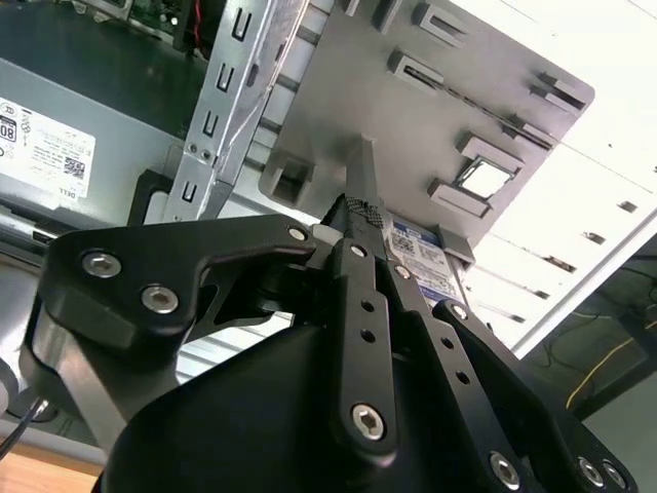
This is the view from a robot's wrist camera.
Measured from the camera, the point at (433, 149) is 35 cm away.
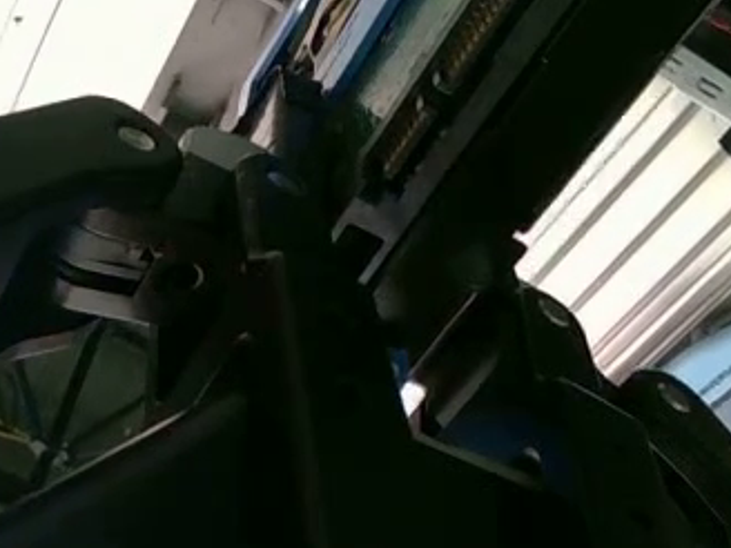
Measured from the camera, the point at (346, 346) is 9 cm away.
